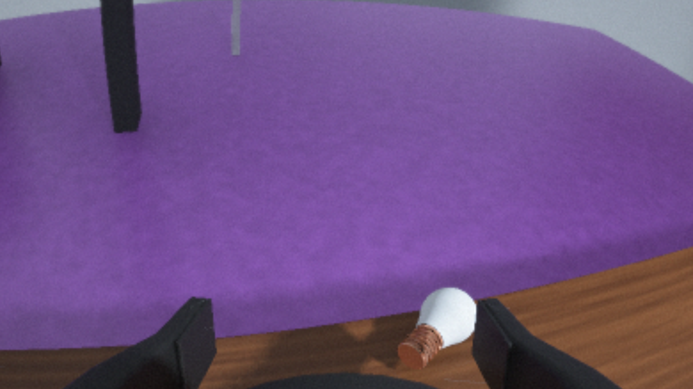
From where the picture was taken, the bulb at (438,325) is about 0.18 m away.
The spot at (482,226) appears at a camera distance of 1.54 m.
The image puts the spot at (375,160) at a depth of 1.82 m.
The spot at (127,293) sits 1.13 m from the camera.
